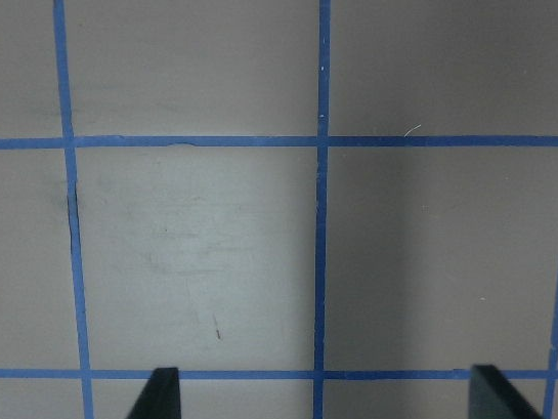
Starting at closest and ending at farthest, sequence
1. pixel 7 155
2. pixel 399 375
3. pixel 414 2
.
pixel 414 2 < pixel 7 155 < pixel 399 375

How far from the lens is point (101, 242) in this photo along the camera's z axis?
0.471 metres

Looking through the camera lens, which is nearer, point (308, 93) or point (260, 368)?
point (308, 93)

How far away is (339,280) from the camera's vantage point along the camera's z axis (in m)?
0.475

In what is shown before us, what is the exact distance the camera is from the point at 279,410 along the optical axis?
50.0 cm

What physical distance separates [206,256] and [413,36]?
286 mm

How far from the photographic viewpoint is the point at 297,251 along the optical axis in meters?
0.470

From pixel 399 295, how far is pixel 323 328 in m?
0.084

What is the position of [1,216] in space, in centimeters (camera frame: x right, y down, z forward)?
(-27.2, 0.7, 46.7)

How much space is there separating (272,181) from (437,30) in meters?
0.206

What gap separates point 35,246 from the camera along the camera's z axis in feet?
1.549

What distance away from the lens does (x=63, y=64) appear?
44.2cm

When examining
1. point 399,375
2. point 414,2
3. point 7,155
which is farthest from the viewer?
point 399,375

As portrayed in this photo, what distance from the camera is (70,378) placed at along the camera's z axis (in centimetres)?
49.6

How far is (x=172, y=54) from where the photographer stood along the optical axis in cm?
43.9

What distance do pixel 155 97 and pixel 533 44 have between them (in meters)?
0.354

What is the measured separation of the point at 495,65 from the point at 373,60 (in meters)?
0.113

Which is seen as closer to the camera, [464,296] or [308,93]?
[308,93]

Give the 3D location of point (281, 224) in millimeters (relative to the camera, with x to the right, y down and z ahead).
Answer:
(2, 15, 466)

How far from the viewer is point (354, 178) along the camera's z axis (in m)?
0.457

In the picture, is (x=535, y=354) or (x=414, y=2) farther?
(x=535, y=354)

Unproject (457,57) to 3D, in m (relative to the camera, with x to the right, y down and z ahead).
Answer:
(0.164, -0.140, 0.436)

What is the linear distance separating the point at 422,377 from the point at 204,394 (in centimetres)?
22.7
